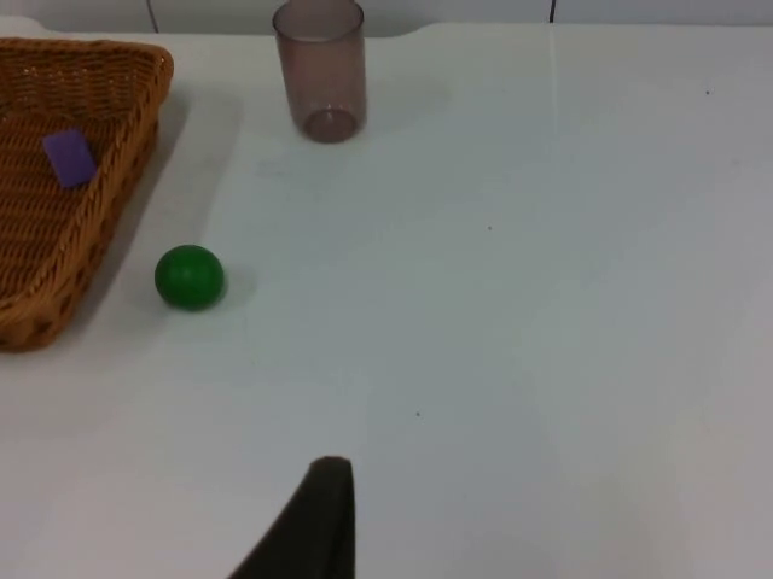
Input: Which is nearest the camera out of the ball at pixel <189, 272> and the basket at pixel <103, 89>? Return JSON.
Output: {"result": "ball"}
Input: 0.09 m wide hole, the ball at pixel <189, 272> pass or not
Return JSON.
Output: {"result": true}
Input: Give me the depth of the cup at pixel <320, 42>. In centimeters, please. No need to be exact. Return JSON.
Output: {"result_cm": 54}
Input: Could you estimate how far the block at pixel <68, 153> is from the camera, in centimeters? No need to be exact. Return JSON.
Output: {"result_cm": 56}
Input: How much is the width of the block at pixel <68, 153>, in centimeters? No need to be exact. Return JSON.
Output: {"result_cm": 3}
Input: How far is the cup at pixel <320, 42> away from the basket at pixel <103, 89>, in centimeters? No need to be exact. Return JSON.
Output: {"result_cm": 21}
